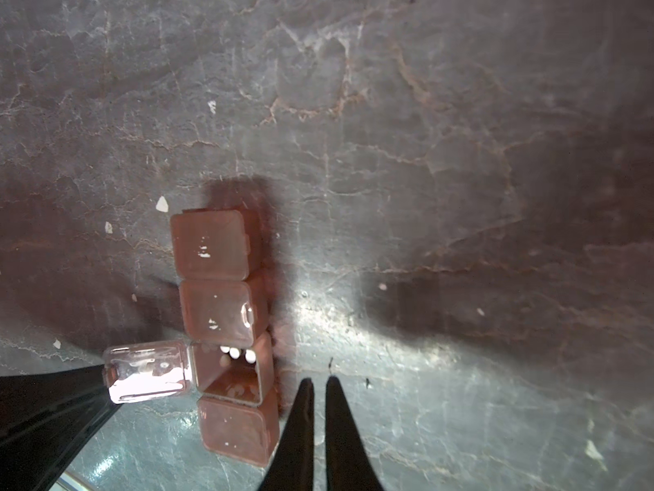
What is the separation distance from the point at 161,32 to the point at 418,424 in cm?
21.4

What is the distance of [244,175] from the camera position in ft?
0.43

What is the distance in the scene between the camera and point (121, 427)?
0.20 m

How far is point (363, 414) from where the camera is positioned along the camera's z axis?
13.7 cm

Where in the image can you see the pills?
(236, 353)

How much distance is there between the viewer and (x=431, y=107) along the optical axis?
10.4 cm

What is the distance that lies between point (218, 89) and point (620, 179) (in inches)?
6.24

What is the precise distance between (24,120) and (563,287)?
309 mm

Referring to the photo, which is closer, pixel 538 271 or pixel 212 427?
pixel 538 271

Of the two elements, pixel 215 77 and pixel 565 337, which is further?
pixel 215 77

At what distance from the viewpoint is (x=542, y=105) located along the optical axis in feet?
0.31

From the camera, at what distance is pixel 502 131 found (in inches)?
3.89

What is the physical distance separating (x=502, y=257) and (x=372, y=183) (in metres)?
0.06

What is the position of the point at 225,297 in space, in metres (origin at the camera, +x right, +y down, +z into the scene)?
(-0.045, 0.021, 0.120)

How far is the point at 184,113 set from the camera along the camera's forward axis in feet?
0.45

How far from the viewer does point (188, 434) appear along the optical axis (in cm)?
17.8

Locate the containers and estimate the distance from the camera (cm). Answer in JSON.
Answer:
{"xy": [221, 305], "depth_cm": 12.2}

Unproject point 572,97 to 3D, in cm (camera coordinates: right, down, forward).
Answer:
(8.0, -4.5, 9.2)

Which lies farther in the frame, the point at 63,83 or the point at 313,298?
the point at 63,83
